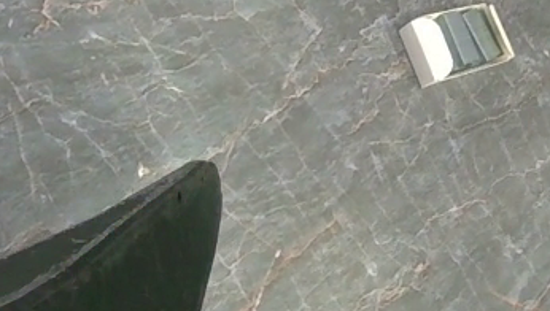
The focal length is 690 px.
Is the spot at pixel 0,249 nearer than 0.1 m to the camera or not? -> no
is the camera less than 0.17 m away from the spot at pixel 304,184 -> no
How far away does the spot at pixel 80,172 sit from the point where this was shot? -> approximately 0.233 m
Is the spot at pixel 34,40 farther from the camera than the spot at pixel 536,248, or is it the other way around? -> the spot at pixel 536,248
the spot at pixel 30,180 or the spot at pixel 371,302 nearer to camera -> the spot at pixel 30,180
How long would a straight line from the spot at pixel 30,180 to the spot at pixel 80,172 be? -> approximately 0.014 m
